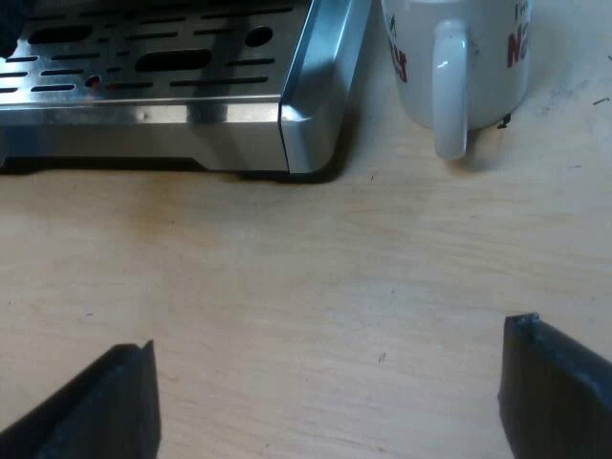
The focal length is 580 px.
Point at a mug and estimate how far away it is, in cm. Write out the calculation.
Pixel: (492, 80)
Endpoints: (398, 80), (529, 80)
Span in the image = 529 - 398 = 131 px
Real span: about 7.8 cm
Distance = focal length * real span / span in the image = 580 * 7.8 / 131 = 34.5 cm
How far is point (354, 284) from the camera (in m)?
0.323
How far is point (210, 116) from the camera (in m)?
0.348
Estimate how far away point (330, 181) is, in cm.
36.7
